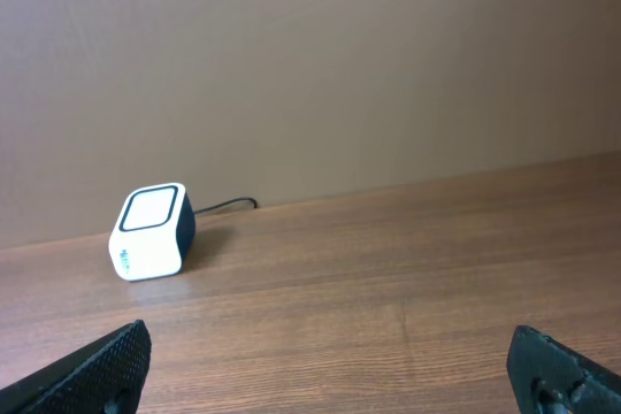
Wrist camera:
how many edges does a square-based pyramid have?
A square-based pyramid has 8 edges.

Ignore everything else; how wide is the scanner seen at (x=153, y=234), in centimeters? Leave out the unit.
10.7

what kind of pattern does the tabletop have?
It has a brown wood-grain pattern with streaks running along it.

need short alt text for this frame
Small white device on a wooden table

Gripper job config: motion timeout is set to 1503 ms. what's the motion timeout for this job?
1503 ms

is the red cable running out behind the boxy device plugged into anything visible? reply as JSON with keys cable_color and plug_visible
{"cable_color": "black, not red", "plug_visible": false}

